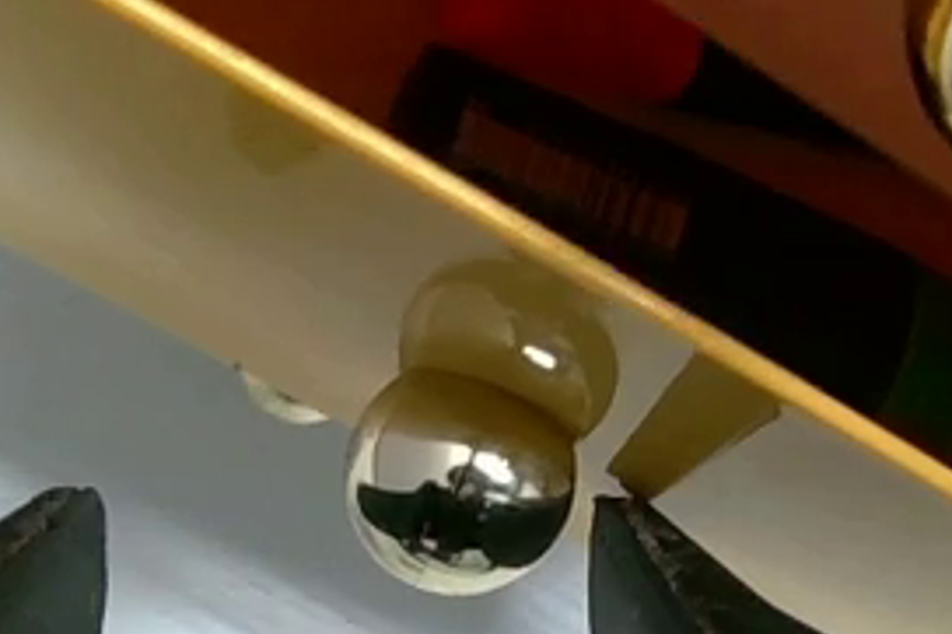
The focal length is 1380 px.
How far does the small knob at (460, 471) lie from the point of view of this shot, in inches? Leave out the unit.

5

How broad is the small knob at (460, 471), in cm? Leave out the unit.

2

